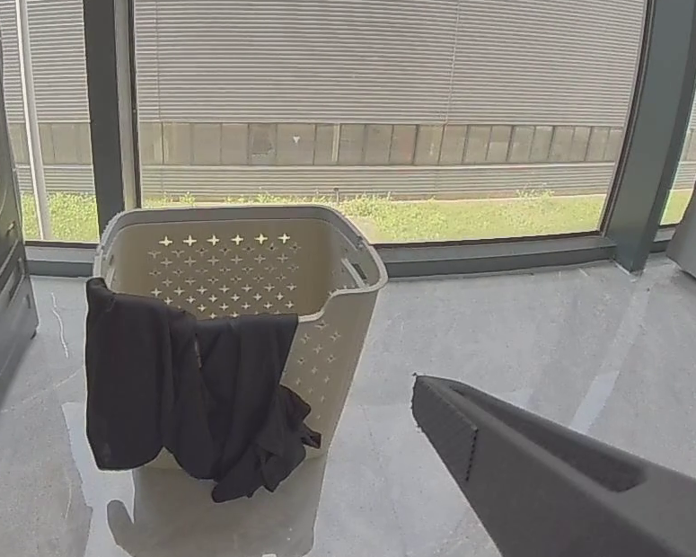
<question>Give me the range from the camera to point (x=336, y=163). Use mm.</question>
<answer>1170 millimetres</answer>
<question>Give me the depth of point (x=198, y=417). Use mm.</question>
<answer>582 millimetres</answer>
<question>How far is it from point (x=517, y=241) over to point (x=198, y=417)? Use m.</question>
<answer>1.160 metres</answer>
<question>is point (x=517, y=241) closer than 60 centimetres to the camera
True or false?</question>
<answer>false</answer>
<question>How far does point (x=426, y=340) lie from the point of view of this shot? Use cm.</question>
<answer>111.8 centimetres</answer>
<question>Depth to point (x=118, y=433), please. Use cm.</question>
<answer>56.3 centimetres</answer>
